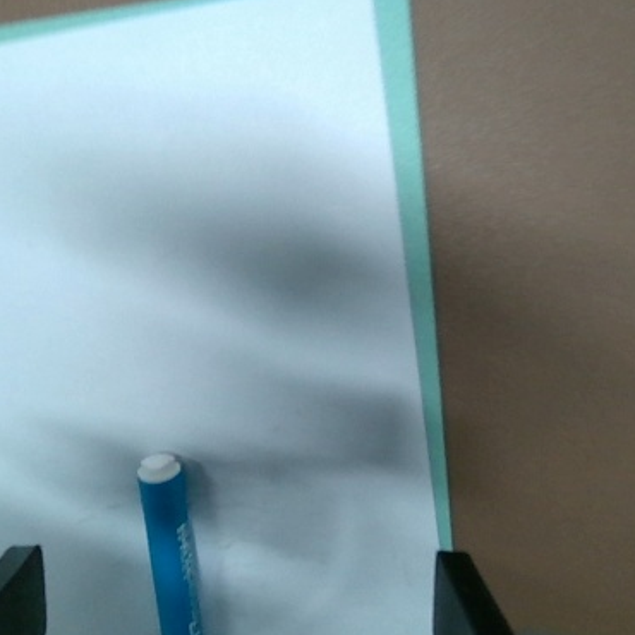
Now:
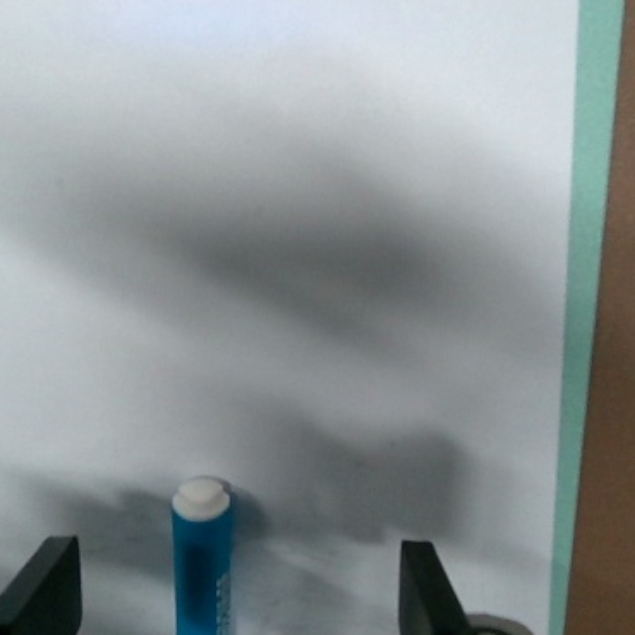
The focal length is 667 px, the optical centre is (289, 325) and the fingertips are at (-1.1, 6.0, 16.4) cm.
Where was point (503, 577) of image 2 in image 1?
[396, 499]
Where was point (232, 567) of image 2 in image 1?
[190, 516]
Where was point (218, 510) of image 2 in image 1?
[171, 474]
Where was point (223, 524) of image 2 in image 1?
[178, 484]
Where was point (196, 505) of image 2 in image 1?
[153, 471]
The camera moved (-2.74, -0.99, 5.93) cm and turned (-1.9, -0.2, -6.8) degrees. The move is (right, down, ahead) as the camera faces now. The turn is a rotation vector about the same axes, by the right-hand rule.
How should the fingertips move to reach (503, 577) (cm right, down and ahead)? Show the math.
In image 1: (396, 499)
Lens distortion: small
Corrected for the turn = (396, 499) rotated by (1.9, 0.2, 6.8) degrees = (378, 487)
Shift in x = 378 - 503 = -125 px
Pixels from centre = 378 - 289 = 89 px
Depth = (focal length * move right - pixels from centre * move ahead) / shift = (667 * (-2.74) - 89 * 5.93) / (-125) = (-1827.58 - 527.77) / (-125) = -2355.35 / (-125) = 18.8 cm
Right of the camera = (x - centre x) * depth / focal length = (503 - 289) * 18.8 / 667 = 6.0 cm
Down from the camera = (y - centre y) * depth / focal length = (577 - 325) * 18.8 / 667 = 7.1 cm
Offset = (right, down, depth) - fingertips = (6.0, 7.1, 18.8) - (-1.1, 6.0, 16.4) = (7.1, 1.1, 2.4) cm
Would closing now pinch that exact spot? no
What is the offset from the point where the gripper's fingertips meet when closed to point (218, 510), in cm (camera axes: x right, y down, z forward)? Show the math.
In image 1: (171, 474)
Lens distortion: small
Corrected for the turn = (171, 474) rotated by (1.9, 0.2, 6.8) degrees = (159, 436)
Shift in y = 436 - 510 = -74 px
Pixels from centre = 436 - 325 = 111 px
Depth = (focal length * move down - pixels from centre * move ahead) / shift = (667 * (-0.99) - 111 * 5.93) / (-74) = (-660.33 - 658.23) / (-74) = -1318.56 / (-74) = 17.8 cm
Right of the camera = (x - centre x) * depth / focal length = (218 - 289) * 17.8 / 667 = -1.9 cm
Down from the camera = (y - centre y) * depth / focal length = (510 - 325) * 17.8 / 667 = 4.9 cm
Offset = (right, down, depth) - fingertips = (-1.9, 4.9, 17.8) - (-1.1, 6.0, 16.4) = (-0.8, -1.1, 1.4) cm
Would closing now pinch that exact spot? no
